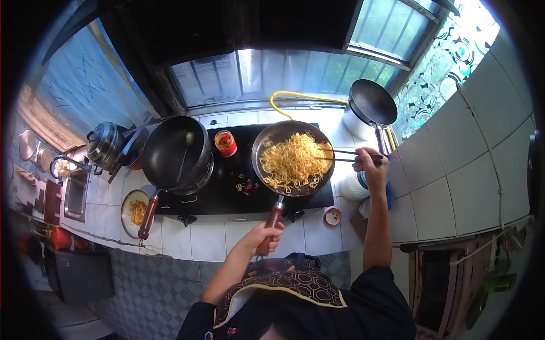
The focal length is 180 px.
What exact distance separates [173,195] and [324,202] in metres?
0.568

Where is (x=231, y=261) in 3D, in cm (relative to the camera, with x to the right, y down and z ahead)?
(-11.1, 21.6, 38.7)

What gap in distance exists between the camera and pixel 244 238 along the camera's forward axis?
40.8 centimetres

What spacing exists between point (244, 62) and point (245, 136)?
0.351 m

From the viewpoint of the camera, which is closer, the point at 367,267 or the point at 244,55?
the point at 367,267

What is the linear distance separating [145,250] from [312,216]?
76.1 cm

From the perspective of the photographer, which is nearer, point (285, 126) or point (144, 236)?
point (144, 236)

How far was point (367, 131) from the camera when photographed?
2.535 feet

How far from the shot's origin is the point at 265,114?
2.636 ft

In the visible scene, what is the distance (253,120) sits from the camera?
0.792 meters

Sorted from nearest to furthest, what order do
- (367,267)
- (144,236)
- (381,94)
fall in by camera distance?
1. (367,267)
2. (144,236)
3. (381,94)

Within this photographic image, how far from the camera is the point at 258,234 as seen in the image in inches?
16.13

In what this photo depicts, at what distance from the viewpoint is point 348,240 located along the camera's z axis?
0.627 meters

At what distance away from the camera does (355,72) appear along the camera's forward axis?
719mm

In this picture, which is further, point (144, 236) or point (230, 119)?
point (230, 119)

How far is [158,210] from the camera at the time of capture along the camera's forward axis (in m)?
0.563

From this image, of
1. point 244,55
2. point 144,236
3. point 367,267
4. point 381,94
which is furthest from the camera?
point 381,94

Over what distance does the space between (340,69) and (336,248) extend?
81.9cm

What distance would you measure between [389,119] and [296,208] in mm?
582

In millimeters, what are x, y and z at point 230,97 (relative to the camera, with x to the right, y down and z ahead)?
(-225, -388, 793)

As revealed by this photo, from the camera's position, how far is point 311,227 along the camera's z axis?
64.2cm

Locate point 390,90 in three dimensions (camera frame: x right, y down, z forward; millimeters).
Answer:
(619, -457, 709)

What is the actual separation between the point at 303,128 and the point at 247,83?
38.0cm
